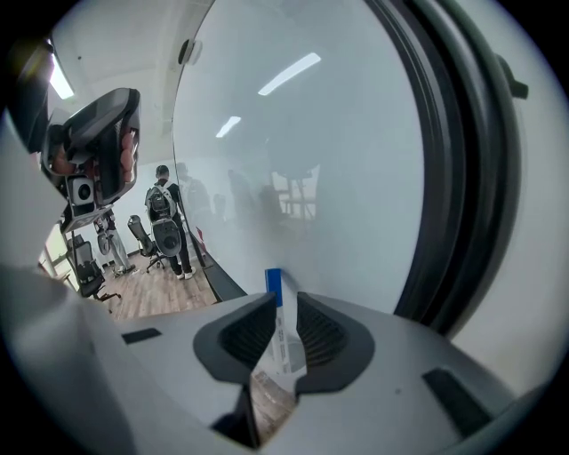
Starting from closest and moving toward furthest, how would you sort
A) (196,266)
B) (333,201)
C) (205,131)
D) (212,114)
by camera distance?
(333,201) → (212,114) → (205,131) → (196,266)

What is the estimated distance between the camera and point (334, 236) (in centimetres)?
9.3

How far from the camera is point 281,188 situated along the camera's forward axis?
0.119 meters

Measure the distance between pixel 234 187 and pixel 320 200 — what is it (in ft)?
0.455

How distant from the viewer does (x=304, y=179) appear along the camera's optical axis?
0.098 metres

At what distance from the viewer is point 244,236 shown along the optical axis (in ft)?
0.655

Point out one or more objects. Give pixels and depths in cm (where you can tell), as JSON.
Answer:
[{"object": "blue cap", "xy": [274, 283], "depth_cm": 14.9}, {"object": "whiteboard marker", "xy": [283, 339]}]

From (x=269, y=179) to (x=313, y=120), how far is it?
2.59 inches

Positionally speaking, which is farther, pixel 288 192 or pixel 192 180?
pixel 192 180

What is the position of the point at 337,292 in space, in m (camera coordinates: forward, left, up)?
(0.117, -0.049, -0.063)

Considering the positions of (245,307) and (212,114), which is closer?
(245,307)

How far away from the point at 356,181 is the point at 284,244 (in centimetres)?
9.0

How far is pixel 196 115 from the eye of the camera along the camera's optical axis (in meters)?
0.236

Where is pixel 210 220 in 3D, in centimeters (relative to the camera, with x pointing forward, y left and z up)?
(33.0, 20.2, 1.8)

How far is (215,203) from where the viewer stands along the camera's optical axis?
10.27 inches

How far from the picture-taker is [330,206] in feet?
0.292

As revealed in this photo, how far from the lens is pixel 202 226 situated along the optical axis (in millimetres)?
434

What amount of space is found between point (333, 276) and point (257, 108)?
17.9 cm
